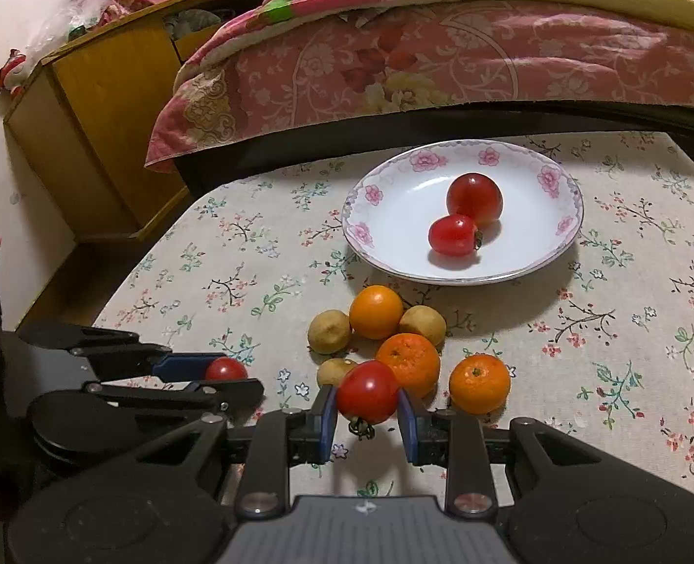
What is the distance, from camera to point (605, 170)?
280 mm

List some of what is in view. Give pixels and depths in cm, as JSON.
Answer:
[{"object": "wooden cabinet", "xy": [98, 117], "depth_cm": 62.7}, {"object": "floral cloth", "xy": [631, 342], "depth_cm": 16.9}, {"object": "white floral plate", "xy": [396, 205], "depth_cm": 30.9}, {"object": "pink quilt", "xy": [411, 68], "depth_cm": 32.0}]

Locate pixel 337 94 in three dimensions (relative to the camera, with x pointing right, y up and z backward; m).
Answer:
(-0.012, 0.207, -0.364)

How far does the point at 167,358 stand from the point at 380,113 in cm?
30.9

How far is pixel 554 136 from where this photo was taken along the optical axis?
0.302 metres

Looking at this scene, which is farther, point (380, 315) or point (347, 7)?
point (347, 7)

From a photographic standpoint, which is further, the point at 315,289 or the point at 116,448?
the point at 315,289

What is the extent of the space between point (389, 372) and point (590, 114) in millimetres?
333

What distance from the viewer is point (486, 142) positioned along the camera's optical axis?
303mm

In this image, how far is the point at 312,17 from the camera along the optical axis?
12.65 inches

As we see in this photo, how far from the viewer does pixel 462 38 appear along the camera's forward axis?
0.283 metres

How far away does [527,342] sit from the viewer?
19.7 centimetres

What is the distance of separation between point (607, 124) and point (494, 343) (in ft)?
0.867

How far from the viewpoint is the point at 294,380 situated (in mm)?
227

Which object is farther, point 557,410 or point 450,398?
point 450,398

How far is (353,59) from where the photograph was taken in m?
0.333

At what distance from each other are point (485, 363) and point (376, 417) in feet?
0.228

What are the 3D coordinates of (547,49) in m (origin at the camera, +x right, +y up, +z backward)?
(0.182, 0.225, -0.253)
